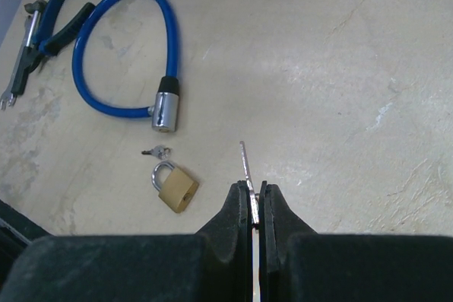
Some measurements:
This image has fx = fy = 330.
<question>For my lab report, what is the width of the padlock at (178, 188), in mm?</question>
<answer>My estimate is 37 mm.</answer>
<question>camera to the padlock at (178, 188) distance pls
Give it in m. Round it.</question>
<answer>The depth is 0.33 m.</answer>
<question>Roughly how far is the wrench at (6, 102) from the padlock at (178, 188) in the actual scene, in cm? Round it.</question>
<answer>Around 40 cm, point to point.</answer>
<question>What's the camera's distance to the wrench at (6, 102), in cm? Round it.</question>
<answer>I'd estimate 53 cm.</answer>
